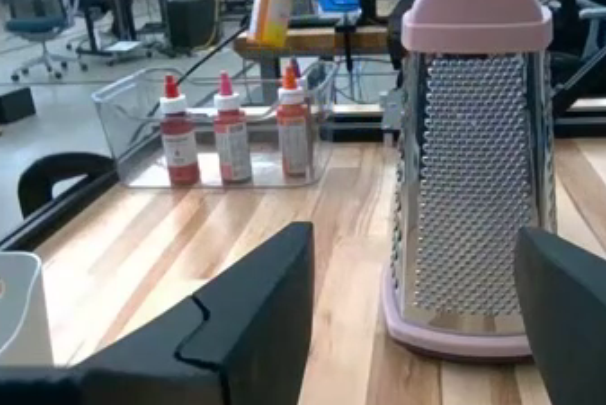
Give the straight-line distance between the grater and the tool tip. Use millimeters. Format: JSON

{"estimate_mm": 221}

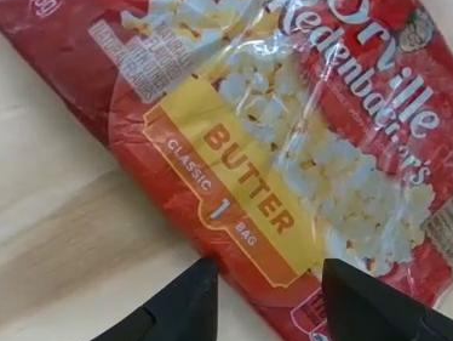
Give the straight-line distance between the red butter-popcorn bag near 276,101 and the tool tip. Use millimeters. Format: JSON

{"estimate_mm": 49}

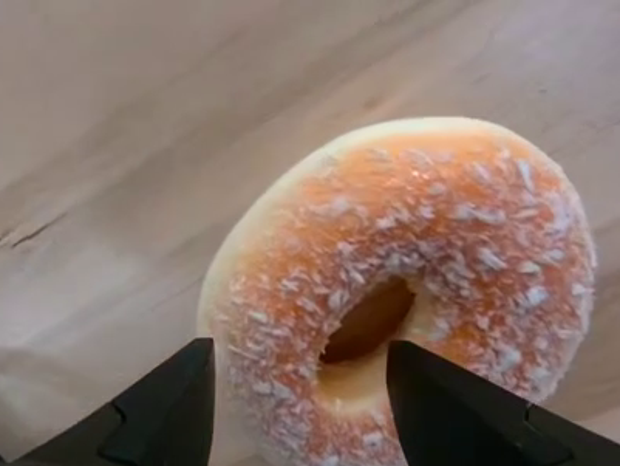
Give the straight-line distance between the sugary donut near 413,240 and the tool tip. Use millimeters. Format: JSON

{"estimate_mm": 38}

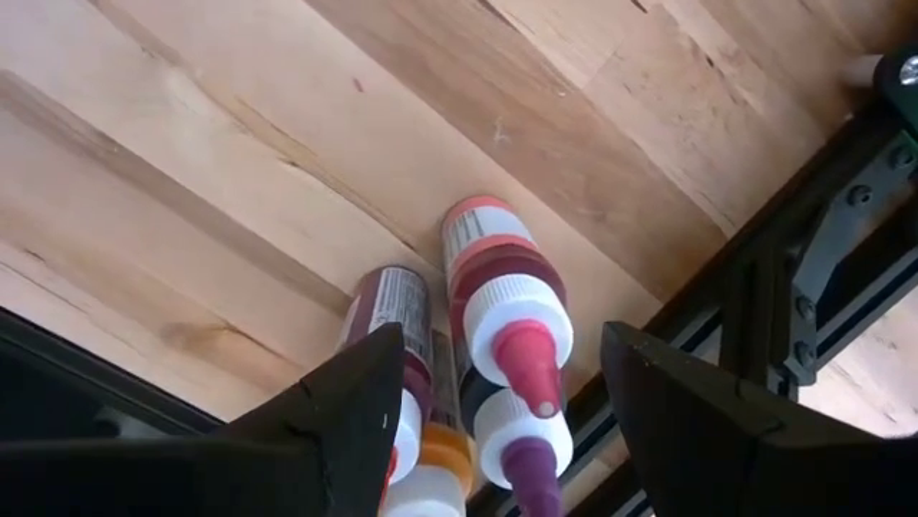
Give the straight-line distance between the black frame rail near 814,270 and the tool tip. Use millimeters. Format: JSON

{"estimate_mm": 148}

